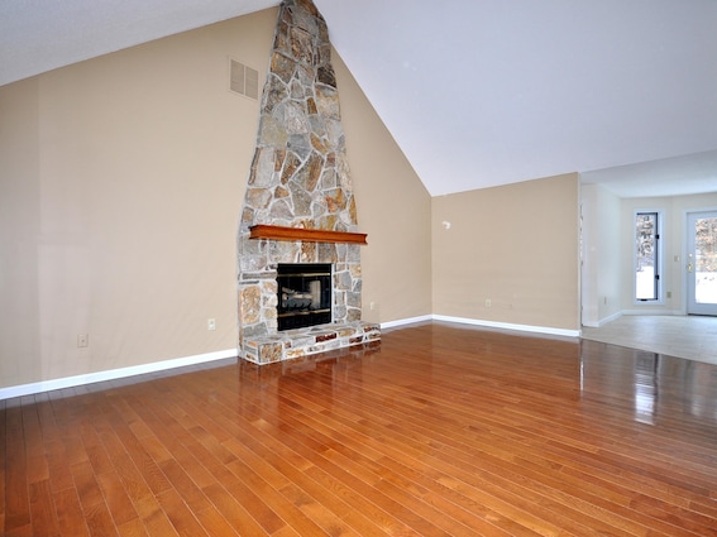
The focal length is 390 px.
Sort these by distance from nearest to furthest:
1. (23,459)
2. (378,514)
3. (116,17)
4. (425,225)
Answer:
(378,514) < (23,459) < (116,17) < (425,225)

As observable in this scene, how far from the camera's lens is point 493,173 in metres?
6.03

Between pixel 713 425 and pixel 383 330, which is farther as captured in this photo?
pixel 383 330

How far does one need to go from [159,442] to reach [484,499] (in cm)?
190

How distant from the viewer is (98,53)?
347 cm

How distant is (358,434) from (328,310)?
302cm

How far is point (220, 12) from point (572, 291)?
5.48 metres

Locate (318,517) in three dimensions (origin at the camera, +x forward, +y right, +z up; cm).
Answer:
(170, -17, -108)

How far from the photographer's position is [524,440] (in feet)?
7.80

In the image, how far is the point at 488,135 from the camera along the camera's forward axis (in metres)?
5.31

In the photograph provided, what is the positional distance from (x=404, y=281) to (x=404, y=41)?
352cm

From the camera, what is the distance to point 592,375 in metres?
3.65

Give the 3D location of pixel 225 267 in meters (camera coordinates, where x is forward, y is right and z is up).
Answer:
(4.46, -1.48, 0.01)

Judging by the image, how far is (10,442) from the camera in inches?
97.0

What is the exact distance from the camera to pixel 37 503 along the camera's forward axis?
1.85m

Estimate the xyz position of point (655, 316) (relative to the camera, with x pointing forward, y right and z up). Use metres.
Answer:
(7.33, 5.68, -0.92)

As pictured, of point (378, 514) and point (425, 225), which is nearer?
point (378, 514)

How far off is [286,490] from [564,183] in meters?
5.38

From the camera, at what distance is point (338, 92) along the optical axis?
18.3ft

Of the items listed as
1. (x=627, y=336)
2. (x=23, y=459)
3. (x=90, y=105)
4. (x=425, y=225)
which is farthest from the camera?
(x=425, y=225)

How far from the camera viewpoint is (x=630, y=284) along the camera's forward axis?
7.63 m

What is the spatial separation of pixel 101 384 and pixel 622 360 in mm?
5185

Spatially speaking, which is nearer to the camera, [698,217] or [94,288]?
[94,288]
